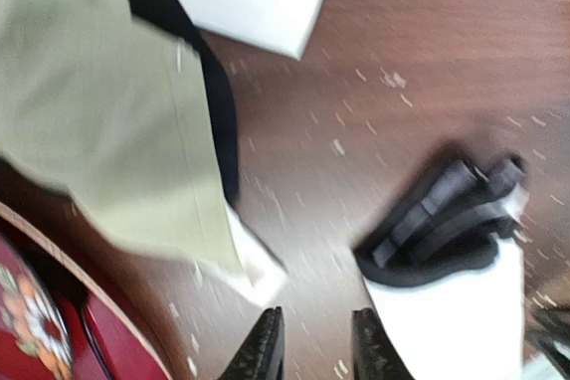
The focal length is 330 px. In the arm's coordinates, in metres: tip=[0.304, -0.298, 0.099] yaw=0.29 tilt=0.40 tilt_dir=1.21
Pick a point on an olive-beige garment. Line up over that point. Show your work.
Olive-beige garment: at (98, 111)
Spot straight below the gripper: (279, 226)
Error right in the picture ~ -0.080 m
Error up in the picture ~ 0.065 m
Picture right, in the arm's axes = (cos(yaw), sin(yaw)) = (cos(0.29), sin(0.29)) = (0.958, 0.286)
Picture up, in the arm's axes = (-sin(yaw), cos(yaw)) = (-0.286, 0.958)
Move = error right * picture right + error up * picture up = -0.080 * (0.958, 0.286) + 0.065 * (-0.286, 0.958) = (-0.095, 0.039) m
Target = tip + move = (0.304, -0.298) + (-0.095, 0.039) = (0.209, -0.259) m
Distance to move = sqrt((-0.095)**2 + 0.039**2) = 0.103 m
Lined up before the move (within 0.02 m)? 0.103 >= 0.02, so no
